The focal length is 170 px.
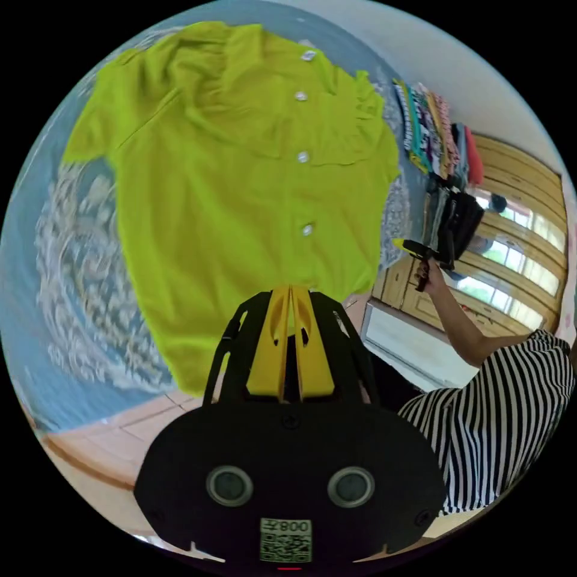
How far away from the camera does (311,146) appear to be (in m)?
0.265

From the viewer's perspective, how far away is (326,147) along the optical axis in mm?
285

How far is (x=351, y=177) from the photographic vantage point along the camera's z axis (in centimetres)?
36.5

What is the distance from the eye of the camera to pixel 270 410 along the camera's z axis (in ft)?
0.165

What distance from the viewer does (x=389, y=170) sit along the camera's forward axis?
1.490 feet

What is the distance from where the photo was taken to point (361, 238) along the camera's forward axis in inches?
18.77
